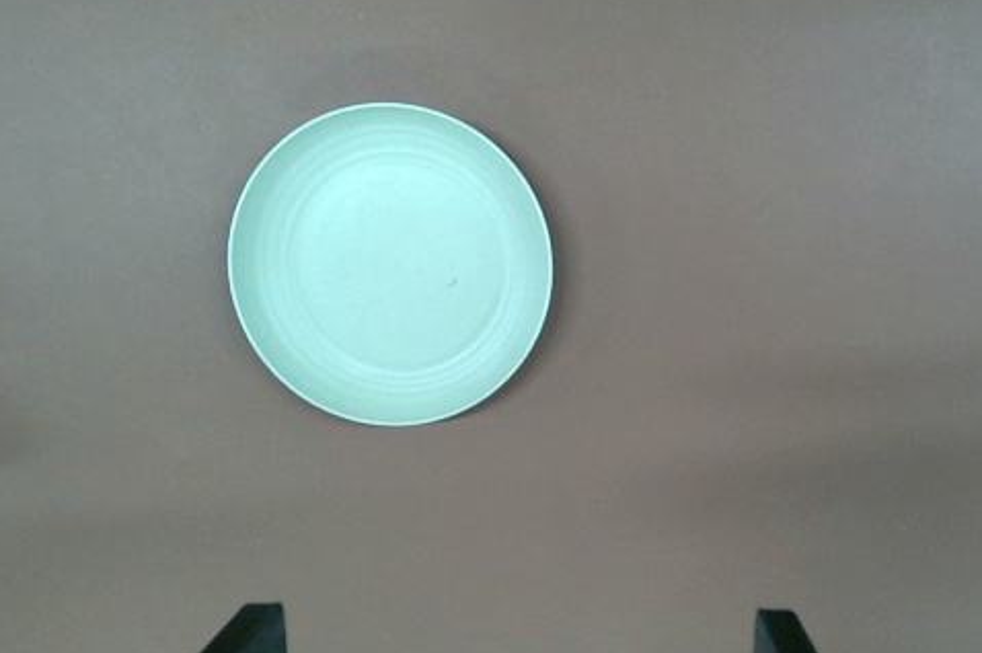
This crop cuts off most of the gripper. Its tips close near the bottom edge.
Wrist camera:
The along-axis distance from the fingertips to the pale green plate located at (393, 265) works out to 42.6 cm.
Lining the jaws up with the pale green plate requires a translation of 12.1 cm left and 6.2 cm up.
